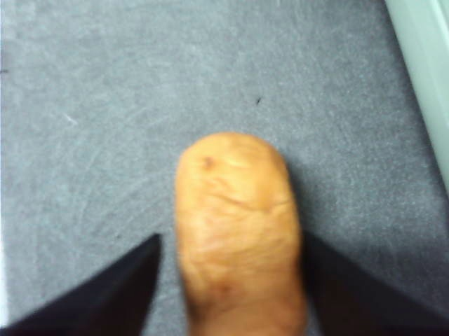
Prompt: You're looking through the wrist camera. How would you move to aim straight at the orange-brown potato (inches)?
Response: right by 0.1 inches, up by 0.6 inches

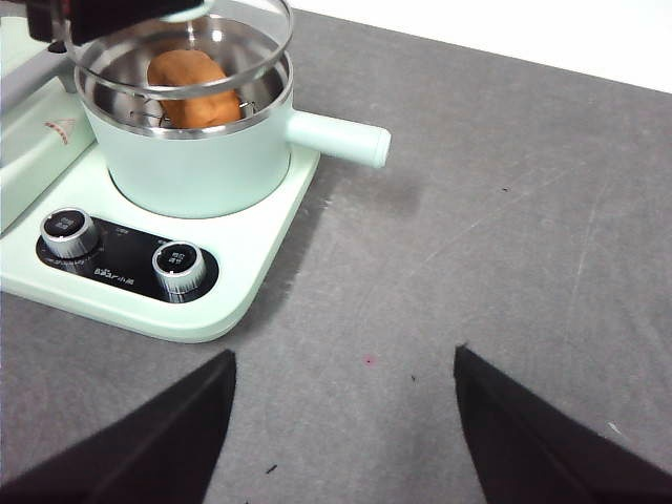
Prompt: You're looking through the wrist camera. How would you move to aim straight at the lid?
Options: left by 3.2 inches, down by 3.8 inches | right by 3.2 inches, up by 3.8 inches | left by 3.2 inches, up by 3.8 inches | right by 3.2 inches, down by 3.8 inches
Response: left by 3.2 inches, up by 3.8 inches

